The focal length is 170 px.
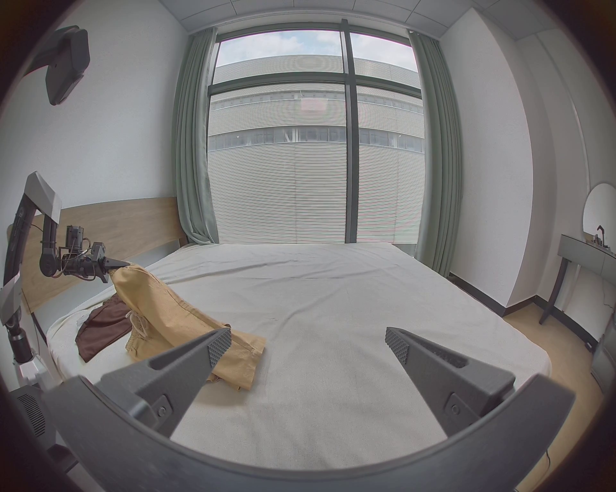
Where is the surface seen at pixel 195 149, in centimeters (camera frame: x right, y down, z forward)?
(-100.9, -87.2, 117.3)

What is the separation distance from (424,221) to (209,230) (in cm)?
203.6

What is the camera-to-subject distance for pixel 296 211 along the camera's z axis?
1.527 meters

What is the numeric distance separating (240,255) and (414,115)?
81.53 inches

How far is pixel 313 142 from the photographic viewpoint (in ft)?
4.502

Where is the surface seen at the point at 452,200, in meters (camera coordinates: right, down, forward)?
(1.388, -0.442, 1.254)

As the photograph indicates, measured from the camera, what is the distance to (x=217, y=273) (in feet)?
2.784

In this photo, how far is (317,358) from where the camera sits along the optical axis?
375mm

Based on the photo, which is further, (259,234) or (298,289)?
(259,234)

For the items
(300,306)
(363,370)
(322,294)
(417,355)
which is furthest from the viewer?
(322,294)

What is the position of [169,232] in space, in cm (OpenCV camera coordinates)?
(-121.0, -12.3, 118.8)

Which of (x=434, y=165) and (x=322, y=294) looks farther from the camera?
(x=434, y=165)

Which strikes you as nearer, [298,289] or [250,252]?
[298,289]

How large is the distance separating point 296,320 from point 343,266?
1.707 ft

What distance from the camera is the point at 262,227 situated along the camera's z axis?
1.542m

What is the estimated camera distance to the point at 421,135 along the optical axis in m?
1.238

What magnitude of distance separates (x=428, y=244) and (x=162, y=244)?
93.50 inches

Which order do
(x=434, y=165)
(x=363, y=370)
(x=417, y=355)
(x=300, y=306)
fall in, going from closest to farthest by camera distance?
(x=417, y=355) → (x=363, y=370) → (x=300, y=306) → (x=434, y=165)

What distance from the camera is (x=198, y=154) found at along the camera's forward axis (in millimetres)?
1192

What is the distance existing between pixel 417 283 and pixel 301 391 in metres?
0.717

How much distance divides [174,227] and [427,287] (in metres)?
1.902

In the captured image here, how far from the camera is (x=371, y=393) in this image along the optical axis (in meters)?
0.269

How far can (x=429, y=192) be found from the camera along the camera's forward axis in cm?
127.4
